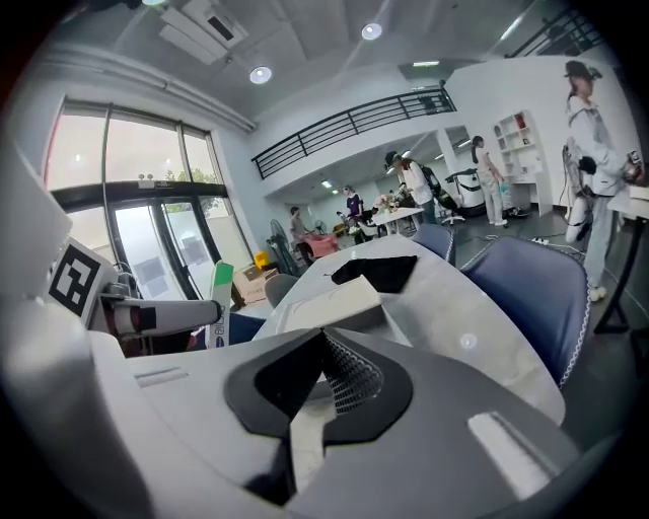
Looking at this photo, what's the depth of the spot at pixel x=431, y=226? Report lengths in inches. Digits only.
23.3
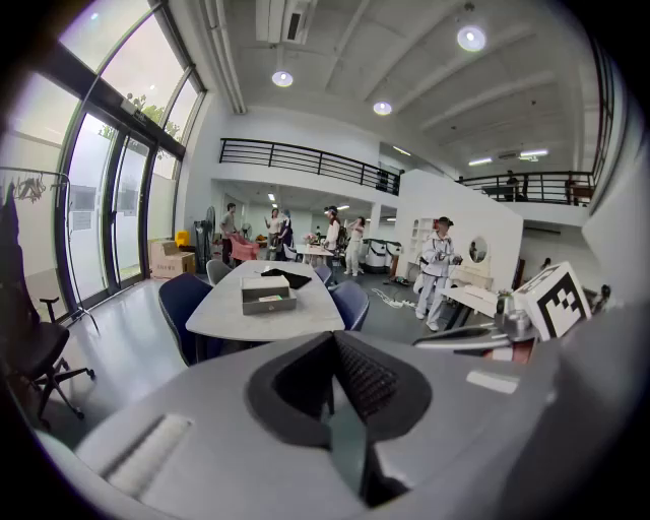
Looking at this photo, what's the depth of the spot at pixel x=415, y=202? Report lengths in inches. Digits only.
158.9
